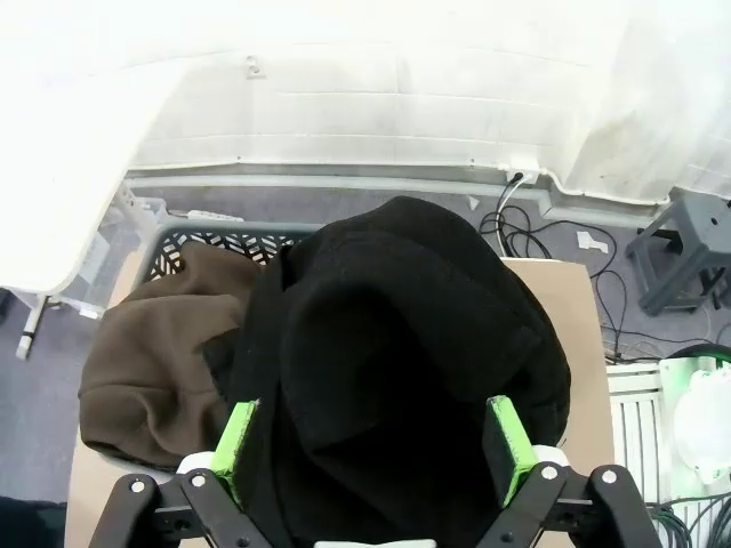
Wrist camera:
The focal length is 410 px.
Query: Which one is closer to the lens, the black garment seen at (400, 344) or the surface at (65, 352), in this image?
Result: That would be the black garment seen at (400, 344).
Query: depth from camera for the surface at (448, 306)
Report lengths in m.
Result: Looks like 0.165m.
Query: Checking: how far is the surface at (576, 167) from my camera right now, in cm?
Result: About 143.5cm.
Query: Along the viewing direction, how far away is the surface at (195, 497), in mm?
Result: It's roughly 83mm from the lens.
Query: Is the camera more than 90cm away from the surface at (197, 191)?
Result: yep
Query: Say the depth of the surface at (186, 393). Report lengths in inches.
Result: Depth: 9.5in.
